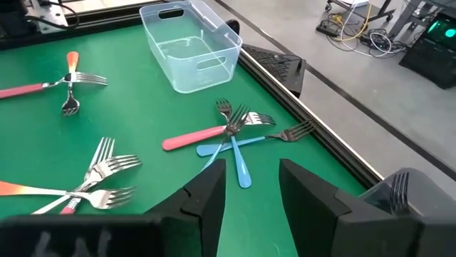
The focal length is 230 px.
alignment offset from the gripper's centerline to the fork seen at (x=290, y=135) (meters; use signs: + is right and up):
[0.090, -0.092]
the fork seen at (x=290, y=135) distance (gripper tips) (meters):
0.299
